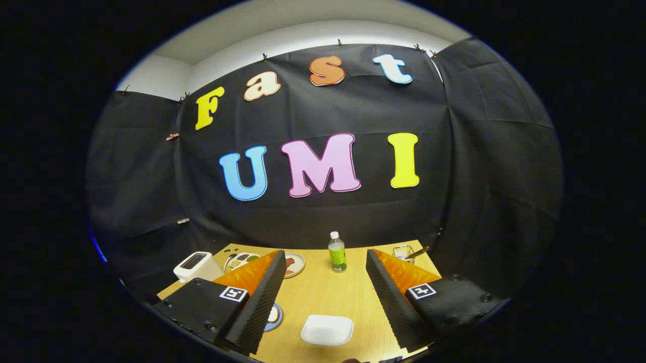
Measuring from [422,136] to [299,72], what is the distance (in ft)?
2.730

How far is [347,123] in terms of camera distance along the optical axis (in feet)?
2.539

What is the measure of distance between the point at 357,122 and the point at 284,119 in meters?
0.381

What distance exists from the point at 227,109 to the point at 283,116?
44.0 centimetres

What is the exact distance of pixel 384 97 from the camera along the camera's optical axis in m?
0.739

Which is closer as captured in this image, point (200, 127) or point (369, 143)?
point (369, 143)

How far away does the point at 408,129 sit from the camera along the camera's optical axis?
75.9cm

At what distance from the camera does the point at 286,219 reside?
34.18 inches

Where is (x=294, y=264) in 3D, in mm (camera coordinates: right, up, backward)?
(-150, -407, -679)

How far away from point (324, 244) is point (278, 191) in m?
0.413

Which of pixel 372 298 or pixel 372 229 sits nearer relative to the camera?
pixel 372 298

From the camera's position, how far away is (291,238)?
886mm

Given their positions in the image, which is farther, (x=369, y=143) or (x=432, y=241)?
(x=432, y=241)

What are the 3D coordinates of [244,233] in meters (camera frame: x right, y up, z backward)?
(-0.536, -0.332, -0.934)

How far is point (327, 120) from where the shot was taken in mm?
778

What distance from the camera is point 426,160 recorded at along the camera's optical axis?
778 millimetres

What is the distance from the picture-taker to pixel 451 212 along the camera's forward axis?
2.632 feet
